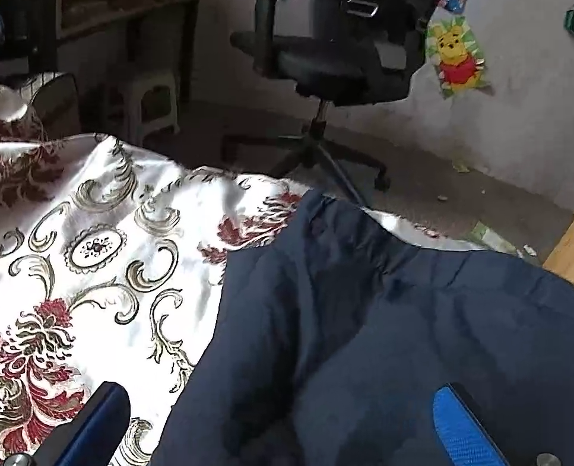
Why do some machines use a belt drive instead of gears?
Belts run quietly, absorb shock and can carry power between shafts that are far apart.

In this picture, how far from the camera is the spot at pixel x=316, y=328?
21.1 cm.

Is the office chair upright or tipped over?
Upright

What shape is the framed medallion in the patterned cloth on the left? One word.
Oval

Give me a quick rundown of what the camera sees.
A dark navy piece of fabric lies on a white surface covered in red and gold floral patterns, with the gripper's fingertips showing at the bottom edge. Behind it are a black office chair, a small stool and a grey wall with a cartoon bear decoration.

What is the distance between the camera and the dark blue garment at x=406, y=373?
18.7 cm.

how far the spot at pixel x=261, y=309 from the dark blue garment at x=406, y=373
9.2 cm.

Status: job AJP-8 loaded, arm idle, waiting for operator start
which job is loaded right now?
AJP-8

